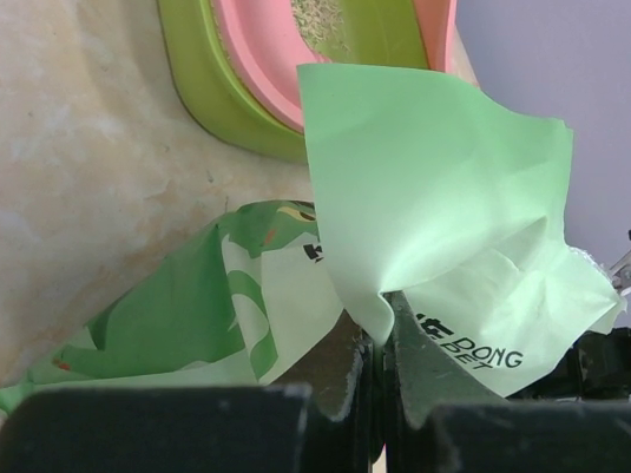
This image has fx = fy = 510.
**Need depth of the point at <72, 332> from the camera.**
Maybe 0.300 m.

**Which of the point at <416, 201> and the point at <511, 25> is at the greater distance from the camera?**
Farther: the point at <511, 25>

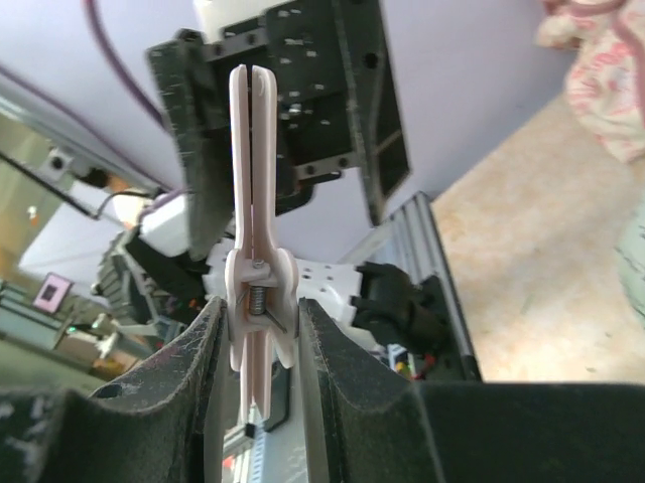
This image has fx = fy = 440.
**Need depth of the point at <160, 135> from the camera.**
Maybe 0.754 m.

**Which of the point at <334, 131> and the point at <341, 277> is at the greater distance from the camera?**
Farther: the point at <341, 277>

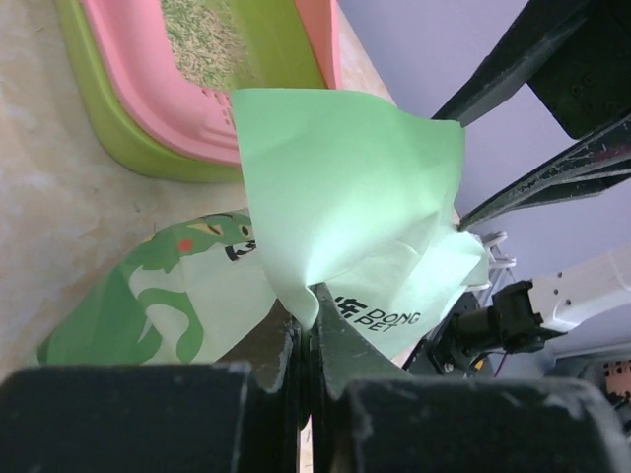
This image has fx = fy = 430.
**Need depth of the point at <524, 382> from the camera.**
Maybe 0.033 m.

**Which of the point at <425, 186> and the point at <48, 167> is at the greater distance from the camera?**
Farther: the point at <48, 167>

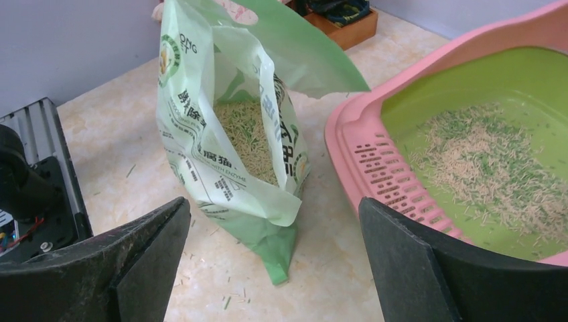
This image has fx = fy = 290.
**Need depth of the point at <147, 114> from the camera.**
Maybe 0.555 m.

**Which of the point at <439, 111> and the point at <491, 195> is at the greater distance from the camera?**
Farther: the point at <439, 111>

